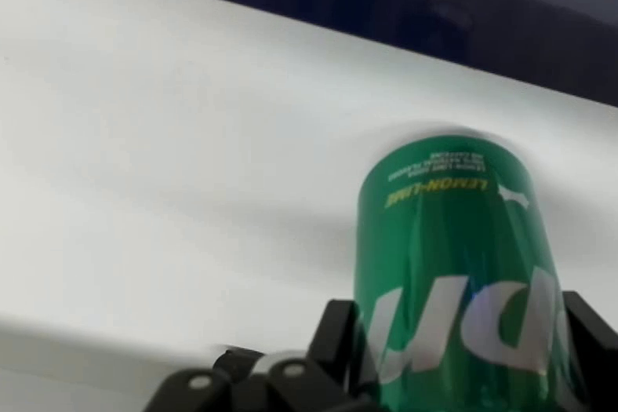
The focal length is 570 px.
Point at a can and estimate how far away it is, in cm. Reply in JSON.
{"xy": [449, 231], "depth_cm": 14.6}
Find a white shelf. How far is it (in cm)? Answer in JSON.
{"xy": [190, 200], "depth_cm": 22.8}
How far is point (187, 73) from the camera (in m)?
0.177
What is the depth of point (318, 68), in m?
0.170
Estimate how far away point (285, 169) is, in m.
0.206
